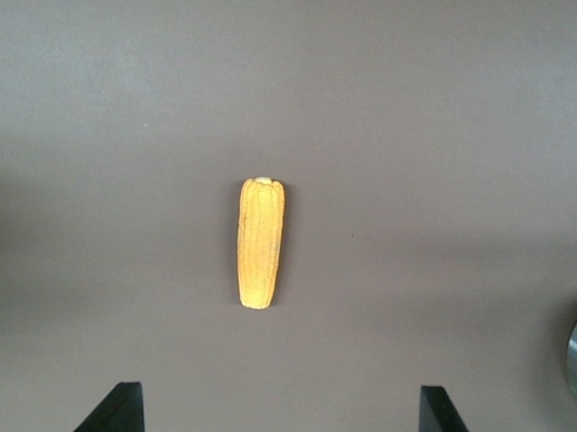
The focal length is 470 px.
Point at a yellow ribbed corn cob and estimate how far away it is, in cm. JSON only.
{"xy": [261, 212], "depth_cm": 52.8}
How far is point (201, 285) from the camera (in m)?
0.591
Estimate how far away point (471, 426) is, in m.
0.633
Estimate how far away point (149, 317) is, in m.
0.597
